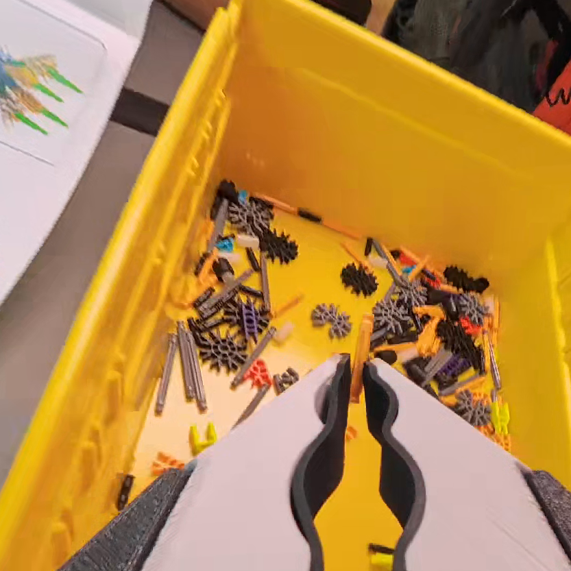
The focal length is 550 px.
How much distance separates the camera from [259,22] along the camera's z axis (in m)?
0.285

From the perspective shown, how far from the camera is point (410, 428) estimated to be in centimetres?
10.1

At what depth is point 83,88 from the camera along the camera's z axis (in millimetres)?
257

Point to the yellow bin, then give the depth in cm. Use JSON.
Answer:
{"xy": [416, 163], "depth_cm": 31.4}

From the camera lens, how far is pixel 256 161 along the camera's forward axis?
33.0cm

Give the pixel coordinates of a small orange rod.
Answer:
(359,353)

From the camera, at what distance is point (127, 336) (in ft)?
0.592

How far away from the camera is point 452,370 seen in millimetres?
300

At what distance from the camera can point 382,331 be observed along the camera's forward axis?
0.302 meters
